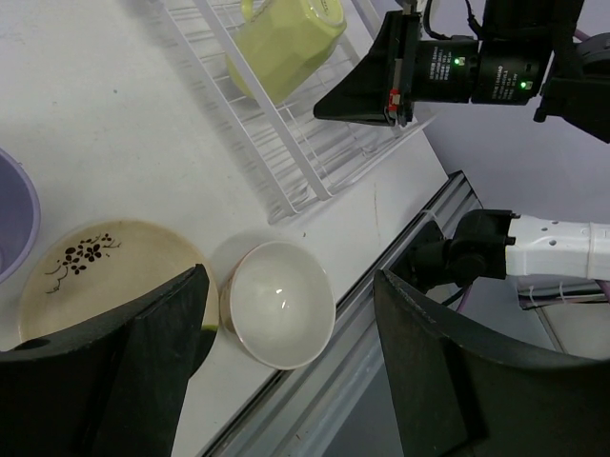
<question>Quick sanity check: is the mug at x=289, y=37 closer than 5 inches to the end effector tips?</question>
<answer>no</answer>
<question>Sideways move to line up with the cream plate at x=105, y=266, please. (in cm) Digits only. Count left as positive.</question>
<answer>16.1</answer>
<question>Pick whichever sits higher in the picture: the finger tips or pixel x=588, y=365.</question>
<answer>the finger tips</answer>
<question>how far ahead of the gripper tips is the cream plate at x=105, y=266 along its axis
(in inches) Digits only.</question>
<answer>3.6</answer>
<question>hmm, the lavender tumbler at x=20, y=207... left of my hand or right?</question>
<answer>left</answer>
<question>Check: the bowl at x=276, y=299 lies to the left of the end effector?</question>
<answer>yes</answer>
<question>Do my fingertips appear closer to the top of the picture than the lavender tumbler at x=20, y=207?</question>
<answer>no</answer>
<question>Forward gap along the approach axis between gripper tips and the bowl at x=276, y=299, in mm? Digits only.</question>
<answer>120</answer>
